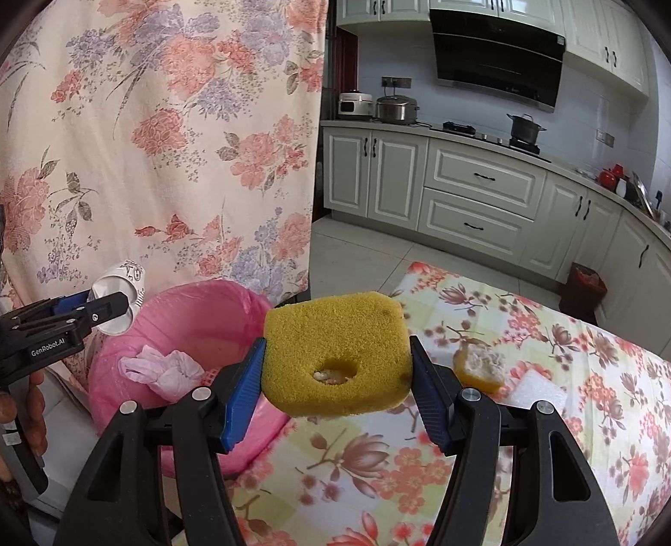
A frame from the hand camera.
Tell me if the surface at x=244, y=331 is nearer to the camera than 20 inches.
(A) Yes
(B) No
(A) Yes

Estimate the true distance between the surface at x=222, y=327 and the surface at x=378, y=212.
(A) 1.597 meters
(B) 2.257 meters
(A) 1.597 meters

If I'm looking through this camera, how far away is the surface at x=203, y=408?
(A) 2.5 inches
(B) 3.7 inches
(A) 2.5 inches

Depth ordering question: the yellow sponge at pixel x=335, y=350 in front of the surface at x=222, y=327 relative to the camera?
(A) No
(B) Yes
(B) Yes

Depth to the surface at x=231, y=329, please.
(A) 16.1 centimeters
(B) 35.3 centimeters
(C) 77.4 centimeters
(B) 35.3 centimeters

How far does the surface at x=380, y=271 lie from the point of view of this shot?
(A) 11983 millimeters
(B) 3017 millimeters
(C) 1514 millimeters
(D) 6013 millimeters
(C) 1514 millimeters

